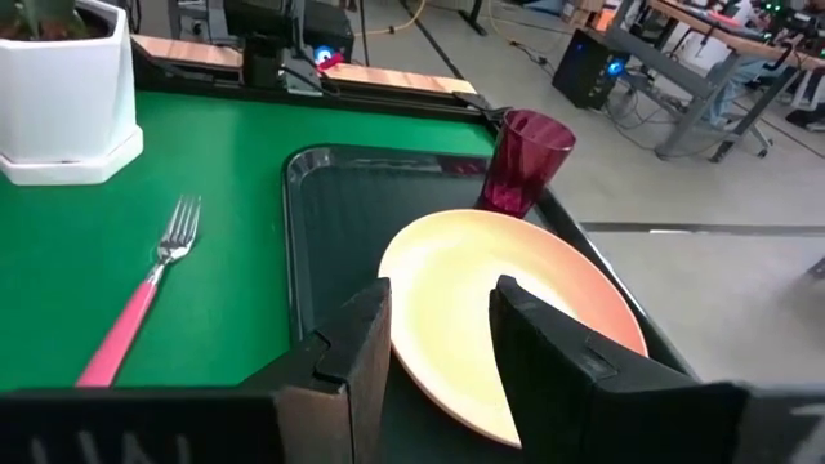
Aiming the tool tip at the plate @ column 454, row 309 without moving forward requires three centimetres right and fifteen centimetres down.
